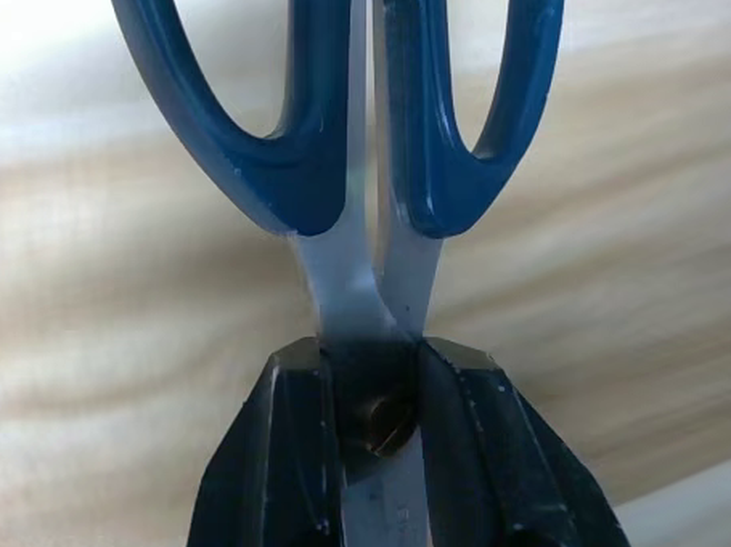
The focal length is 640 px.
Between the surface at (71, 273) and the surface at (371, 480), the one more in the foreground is the surface at (371, 480).
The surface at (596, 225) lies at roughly 19.8cm from the camera.
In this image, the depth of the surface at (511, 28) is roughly 10.2cm.
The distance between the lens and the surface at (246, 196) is 7.8cm.
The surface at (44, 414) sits 15.2cm from the camera.
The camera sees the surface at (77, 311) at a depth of 16.1cm.
